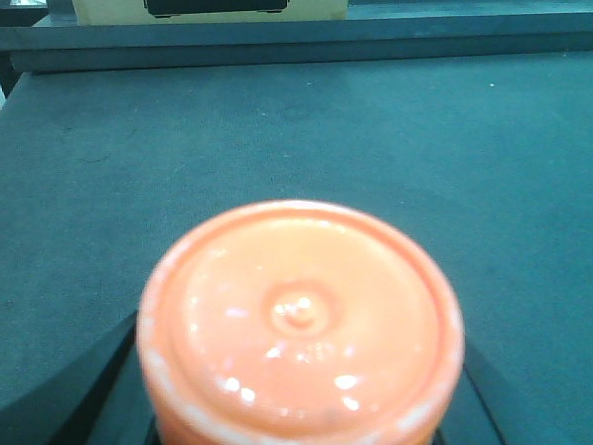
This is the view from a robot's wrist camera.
Does the spot at pixel 503,352 appear closer to the camera than the spot at pixel 432,222 in this picture?
(A) No (B) Yes
(B)
How far are the spot at pixel 288,112 and the spot at pixel 432,222 from each other?
(A) 57.9 cm (B) 14.9 cm (C) 29.4 cm
(C)
Please tell me the depth of the spot at pixel 322,238 as seen from the camera.
(A) 46.3 cm (B) 21.4 cm (C) 9.9 cm
(C)
What distance is the spot at pixel 288,112 from the camera at?
(A) 121.2 cm (B) 46.3 cm (C) 74.9 cm (D) 196.0 cm
(C)
Distance of the spot at pixel 560,109 relative to the spot at pixel 0,274?
(A) 79.7 cm (B) 131.5 cm
(A)
Depth-wise, the spot at pixel 0,274 or the spot at pixel 560,109: which comes first?
(A) the spot at pixel 0,274 (B) the spot at pixel 560,109
(A)
What's the range from the camera to the spot at pixel 498,332?
(A) 46.5 cm (B) 25.3 cm
(A)
